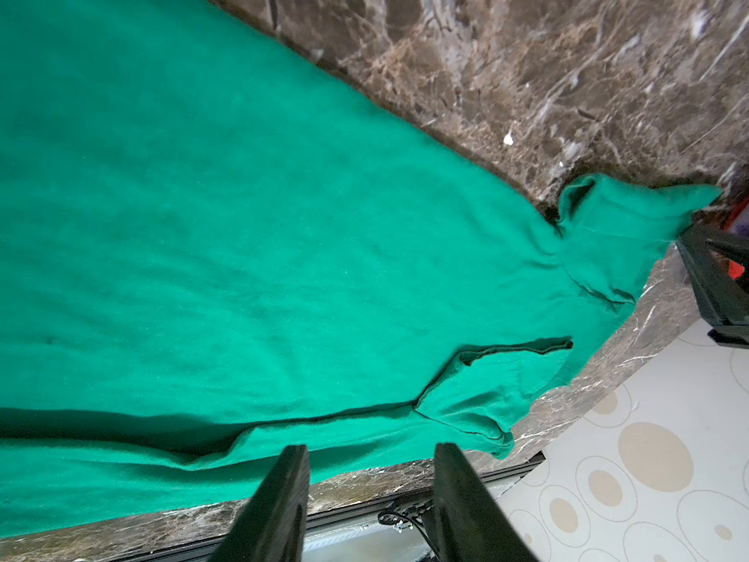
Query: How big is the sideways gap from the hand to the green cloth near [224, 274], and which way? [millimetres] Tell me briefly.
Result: 73 millimetres to the left, roughly.
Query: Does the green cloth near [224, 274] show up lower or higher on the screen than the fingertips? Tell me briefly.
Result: In the image, the green cloth near [224, 274] appears higher than the fingertips.
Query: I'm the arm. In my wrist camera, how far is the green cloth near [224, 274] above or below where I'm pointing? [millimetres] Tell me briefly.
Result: Approximately 20 millimetres up.
